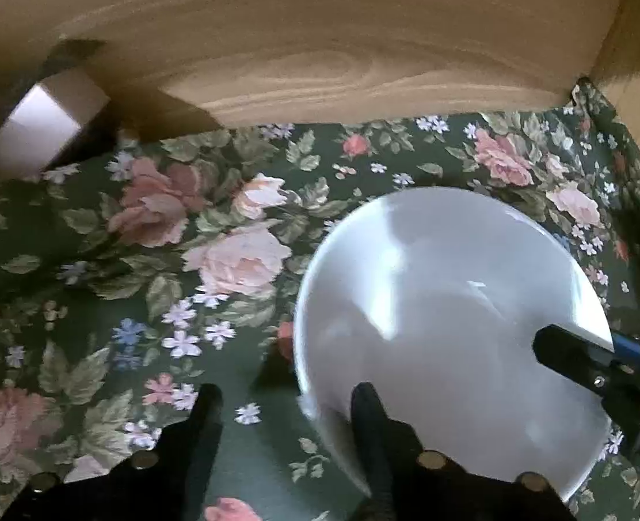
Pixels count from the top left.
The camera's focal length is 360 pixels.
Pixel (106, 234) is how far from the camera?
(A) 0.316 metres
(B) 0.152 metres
B
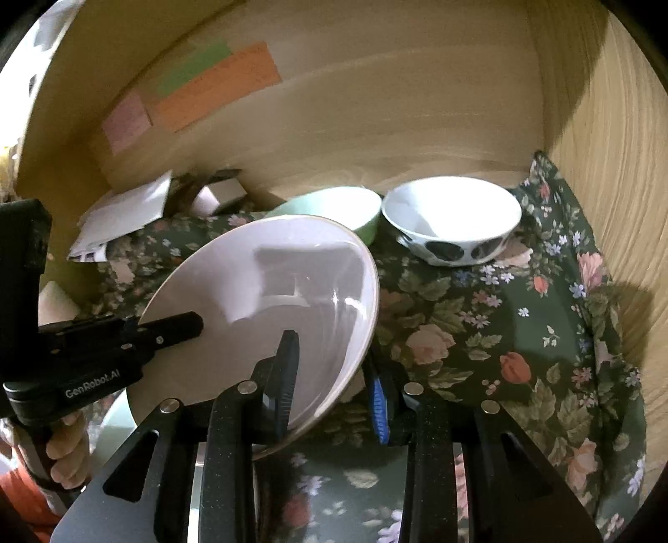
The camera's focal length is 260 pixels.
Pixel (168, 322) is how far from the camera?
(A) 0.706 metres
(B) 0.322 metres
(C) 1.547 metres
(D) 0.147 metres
D
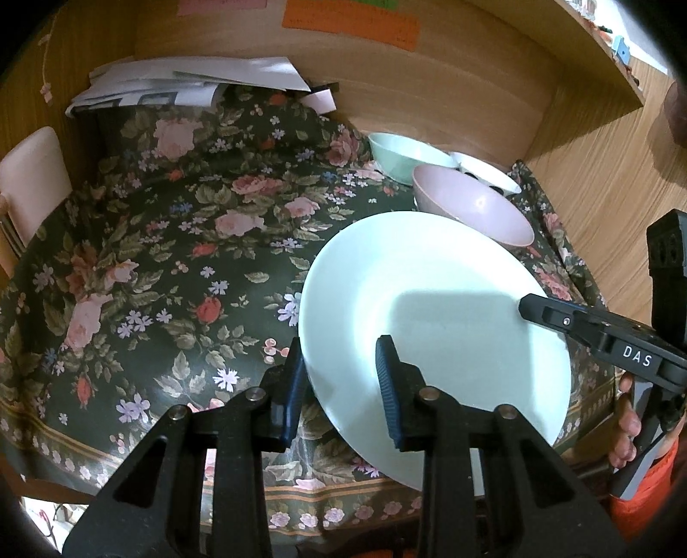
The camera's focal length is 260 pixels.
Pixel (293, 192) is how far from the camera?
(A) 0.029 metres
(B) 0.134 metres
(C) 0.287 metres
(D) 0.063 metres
C
